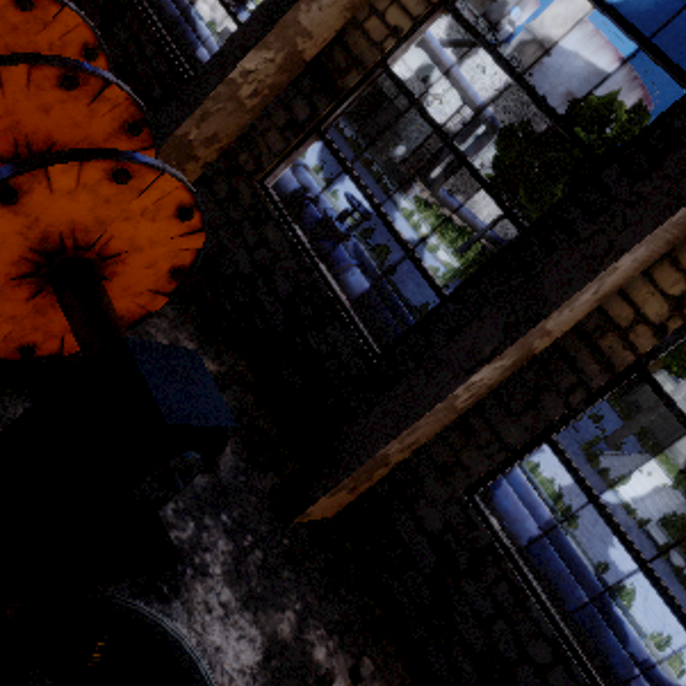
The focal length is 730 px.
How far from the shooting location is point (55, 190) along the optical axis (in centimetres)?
431

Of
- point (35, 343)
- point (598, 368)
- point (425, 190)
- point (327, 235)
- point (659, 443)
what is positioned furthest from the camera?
point (659, 443)

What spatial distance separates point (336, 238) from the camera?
482 inches

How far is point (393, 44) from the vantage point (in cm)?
830

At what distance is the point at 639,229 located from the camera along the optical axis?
5.93m

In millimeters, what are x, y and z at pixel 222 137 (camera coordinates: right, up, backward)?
(-1495, 2591, -9133)

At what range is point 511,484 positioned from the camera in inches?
441

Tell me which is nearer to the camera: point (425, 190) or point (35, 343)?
point (35, 343)

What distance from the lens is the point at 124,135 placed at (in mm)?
5423

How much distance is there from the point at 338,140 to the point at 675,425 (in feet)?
94.1

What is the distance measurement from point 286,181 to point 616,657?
8.93 meters

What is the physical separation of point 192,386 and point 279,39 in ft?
17.9

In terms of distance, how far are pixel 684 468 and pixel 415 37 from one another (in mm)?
45943

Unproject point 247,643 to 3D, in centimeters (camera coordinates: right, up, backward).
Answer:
(-73, -233, -581)

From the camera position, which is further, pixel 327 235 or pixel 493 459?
pixel 327 235

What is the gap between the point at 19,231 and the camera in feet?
14.5

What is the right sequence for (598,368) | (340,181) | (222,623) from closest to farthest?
1. (222,623)
2. (598,368)
3. (340,181)

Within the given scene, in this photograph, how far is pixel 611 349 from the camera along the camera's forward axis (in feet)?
21.9

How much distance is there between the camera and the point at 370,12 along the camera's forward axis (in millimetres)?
8494

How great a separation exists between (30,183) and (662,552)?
76.1 ft

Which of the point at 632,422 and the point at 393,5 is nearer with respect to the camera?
the point at 393,5

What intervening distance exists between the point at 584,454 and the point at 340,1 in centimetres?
1950

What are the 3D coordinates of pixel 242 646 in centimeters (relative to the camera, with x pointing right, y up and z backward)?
(-76, -233, -576)
